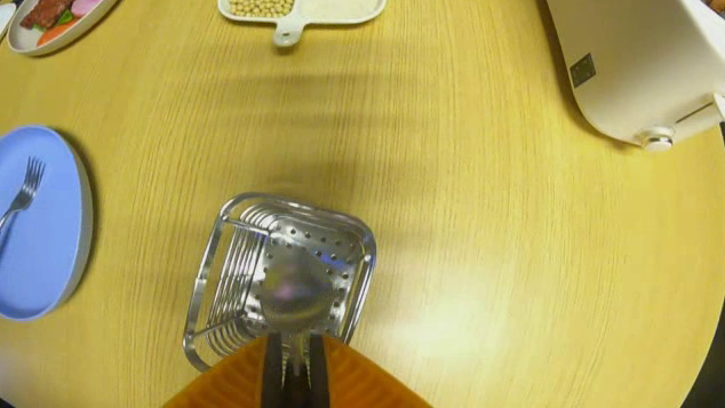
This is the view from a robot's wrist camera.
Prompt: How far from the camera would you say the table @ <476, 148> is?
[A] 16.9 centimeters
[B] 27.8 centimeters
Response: B

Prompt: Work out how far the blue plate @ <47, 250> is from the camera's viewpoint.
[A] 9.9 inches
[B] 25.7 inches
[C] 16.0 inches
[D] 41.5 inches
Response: A

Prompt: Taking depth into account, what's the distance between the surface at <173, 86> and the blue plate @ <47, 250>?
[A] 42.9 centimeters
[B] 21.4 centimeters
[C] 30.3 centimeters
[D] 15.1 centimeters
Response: B

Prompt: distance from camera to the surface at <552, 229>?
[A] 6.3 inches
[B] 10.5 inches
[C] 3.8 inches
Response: B

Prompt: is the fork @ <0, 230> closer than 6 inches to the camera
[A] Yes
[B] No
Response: B

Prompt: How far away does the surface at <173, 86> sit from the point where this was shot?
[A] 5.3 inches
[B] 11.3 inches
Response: B

